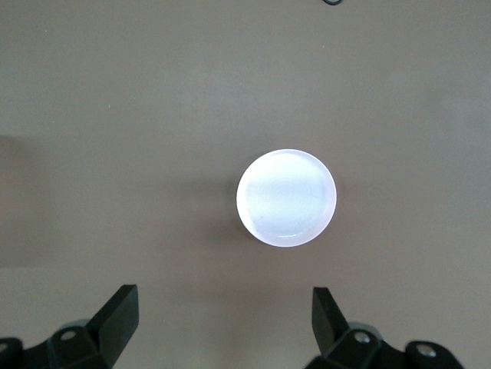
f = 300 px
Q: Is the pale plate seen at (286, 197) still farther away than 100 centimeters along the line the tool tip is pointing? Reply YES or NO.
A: NO
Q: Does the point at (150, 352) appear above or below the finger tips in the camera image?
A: below
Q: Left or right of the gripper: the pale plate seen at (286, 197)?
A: right
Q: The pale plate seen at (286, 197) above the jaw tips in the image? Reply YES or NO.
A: YES
